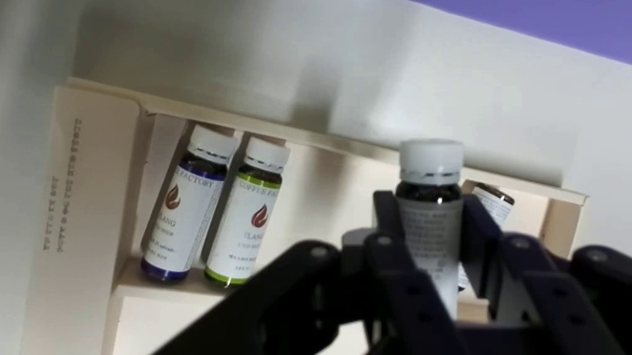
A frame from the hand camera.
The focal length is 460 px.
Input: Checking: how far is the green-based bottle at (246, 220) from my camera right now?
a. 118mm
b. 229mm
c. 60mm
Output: b.
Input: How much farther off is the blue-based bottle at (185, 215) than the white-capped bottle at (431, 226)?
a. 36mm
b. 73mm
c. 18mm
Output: b.
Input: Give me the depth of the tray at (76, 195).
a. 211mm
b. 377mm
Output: a.
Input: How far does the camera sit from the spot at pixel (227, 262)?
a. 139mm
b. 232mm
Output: b.
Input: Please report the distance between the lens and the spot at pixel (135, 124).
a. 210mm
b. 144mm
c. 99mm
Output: a.
